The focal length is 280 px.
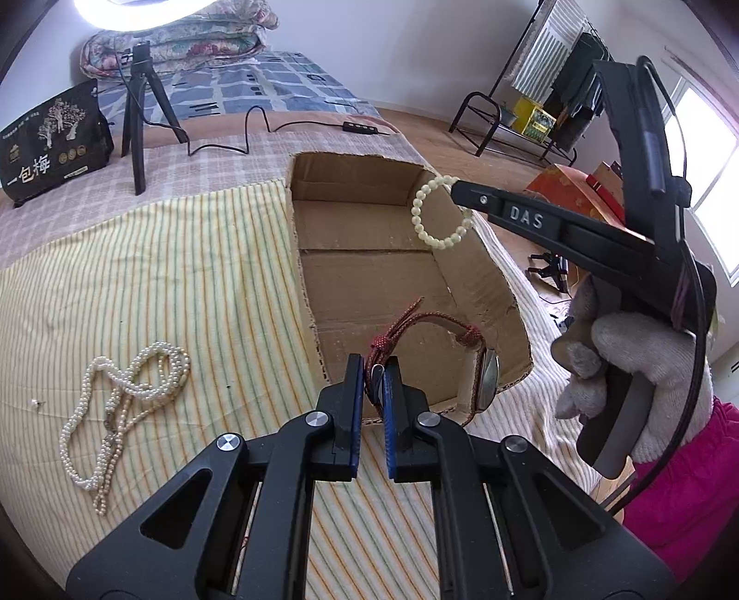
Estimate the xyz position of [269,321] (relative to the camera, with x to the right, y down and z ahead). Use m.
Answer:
(-0.080, 0.024, 0.215)

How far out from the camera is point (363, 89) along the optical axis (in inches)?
55.95

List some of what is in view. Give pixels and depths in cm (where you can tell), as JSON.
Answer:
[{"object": "wristwatch", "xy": [485, 381], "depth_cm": 11.1}, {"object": "pale bead bracelet", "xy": [441, 213]}, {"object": "striped cloth", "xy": [162, 277], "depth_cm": 20.3}, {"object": "open cardboard box", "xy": [370, 277], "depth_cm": 26.7}, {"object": "pearl necklace", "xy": [120, 397]}]

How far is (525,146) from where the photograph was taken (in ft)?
6.964

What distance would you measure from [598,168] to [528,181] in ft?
1.795

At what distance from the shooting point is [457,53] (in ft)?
4.332

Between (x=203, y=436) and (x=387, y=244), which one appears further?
(x=387, y=244)

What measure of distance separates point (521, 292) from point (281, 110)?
56.7 cm

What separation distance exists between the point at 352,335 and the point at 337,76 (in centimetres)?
166.1

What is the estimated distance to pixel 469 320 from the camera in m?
0.268

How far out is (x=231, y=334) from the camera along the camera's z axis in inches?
7.79

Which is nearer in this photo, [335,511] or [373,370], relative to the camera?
[373,370]

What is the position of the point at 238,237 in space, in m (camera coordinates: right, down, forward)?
(-0.128, -0.053, 0.252)

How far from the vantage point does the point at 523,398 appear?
0.788 ft

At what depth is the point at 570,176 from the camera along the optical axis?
1184 mm

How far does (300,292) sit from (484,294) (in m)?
0.172

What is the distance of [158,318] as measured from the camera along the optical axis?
0.183m

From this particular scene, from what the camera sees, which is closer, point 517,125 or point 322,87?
point 322,87
